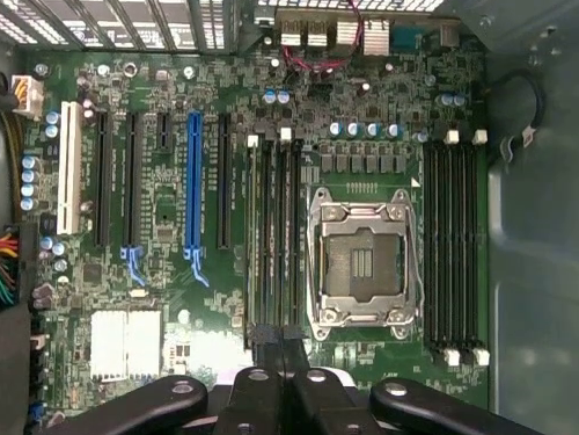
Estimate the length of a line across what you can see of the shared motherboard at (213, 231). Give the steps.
Actual span: about 30.8 cm
Opposite edges: (41, 235), (486, 225)
Apparent span = sqrt((486 - 41)^2 + (235 - 225)^2) = 445 px
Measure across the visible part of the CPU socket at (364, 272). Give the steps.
Actual span: about 8.4 cm
Opposite edges: (364, 203), (364, 326)
Apparent span = 326 - 203 = 123 px
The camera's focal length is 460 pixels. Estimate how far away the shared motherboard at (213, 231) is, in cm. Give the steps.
Depth = focal length * actual span / apparent span = 460 * 30.8 / 445 = 31.8 cm
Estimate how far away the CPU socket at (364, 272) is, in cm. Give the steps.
Depth = focal length * actual span / apparent span = 460 * 8.4 / 123 = 31.4 cm
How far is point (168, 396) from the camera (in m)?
0.088
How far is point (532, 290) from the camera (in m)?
0.279
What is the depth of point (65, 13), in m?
0.251
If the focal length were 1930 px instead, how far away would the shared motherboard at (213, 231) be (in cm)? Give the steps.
Depth = focal length * actual span / apparent span = 1930 * 30.8 / 445 = 133.6 cm
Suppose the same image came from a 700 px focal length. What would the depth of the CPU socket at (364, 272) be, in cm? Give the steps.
Depth = focal length * actual span / apparent span = 700 * 8.4 / 123 = 47.8 cm
